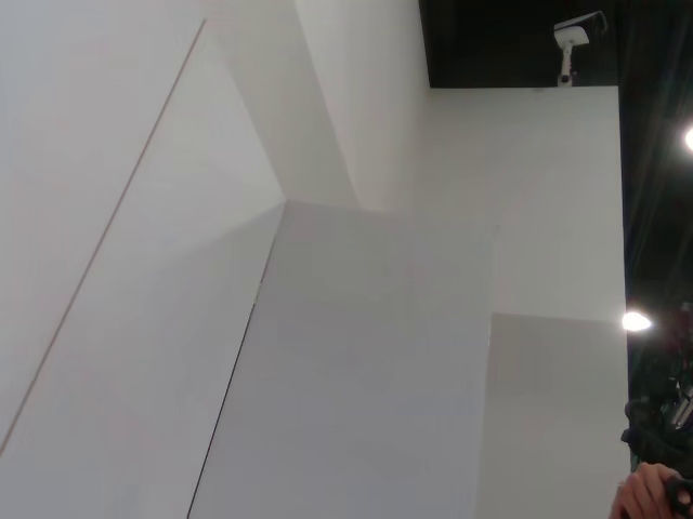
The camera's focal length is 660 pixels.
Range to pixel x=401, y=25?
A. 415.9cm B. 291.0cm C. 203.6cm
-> C
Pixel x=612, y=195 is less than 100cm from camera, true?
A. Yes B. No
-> B
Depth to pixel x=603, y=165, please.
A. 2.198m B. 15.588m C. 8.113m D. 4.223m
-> A
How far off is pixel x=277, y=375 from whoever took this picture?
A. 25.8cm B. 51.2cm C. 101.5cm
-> C
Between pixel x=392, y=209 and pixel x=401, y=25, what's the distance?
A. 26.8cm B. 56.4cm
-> B
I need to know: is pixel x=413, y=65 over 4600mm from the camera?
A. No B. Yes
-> A
